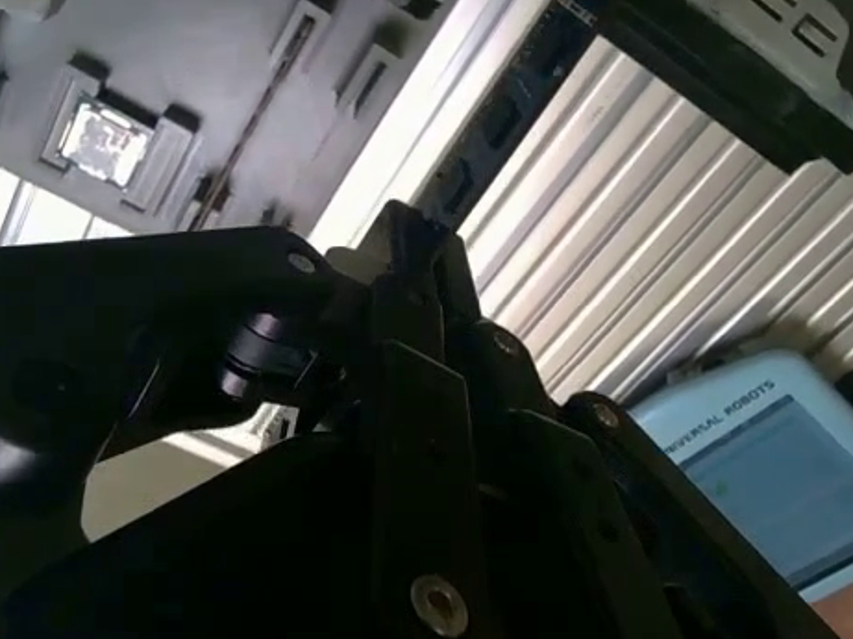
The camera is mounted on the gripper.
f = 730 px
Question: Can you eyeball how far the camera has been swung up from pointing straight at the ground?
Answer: 35 degrees

